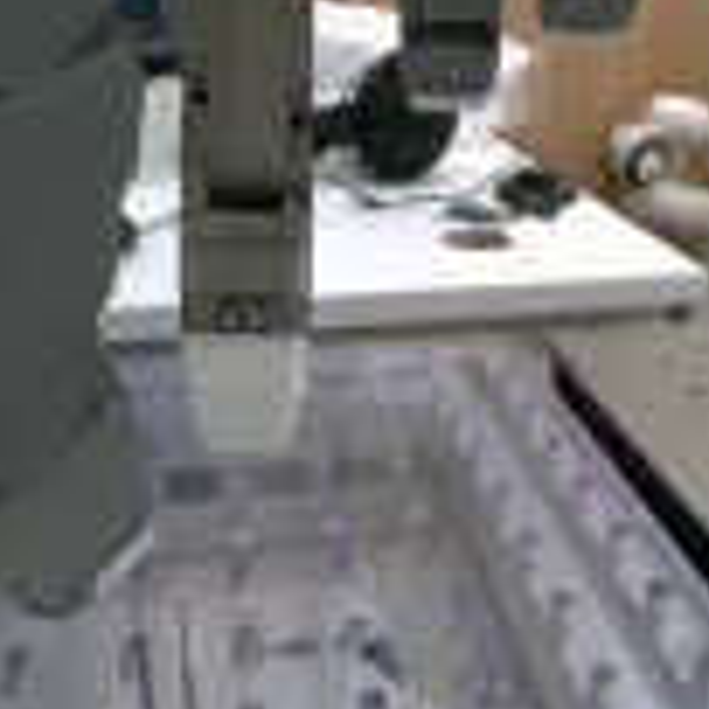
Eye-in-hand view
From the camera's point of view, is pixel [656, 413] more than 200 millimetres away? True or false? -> True.
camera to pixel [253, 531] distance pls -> Maybe 254 millimetres.
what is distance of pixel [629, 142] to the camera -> The camera is 2485 millimetres from pixel [629, 142].
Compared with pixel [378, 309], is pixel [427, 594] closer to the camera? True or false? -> True.
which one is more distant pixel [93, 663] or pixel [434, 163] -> That would be pixel [434, 163].
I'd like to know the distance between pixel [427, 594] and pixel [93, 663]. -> 77 millimetres
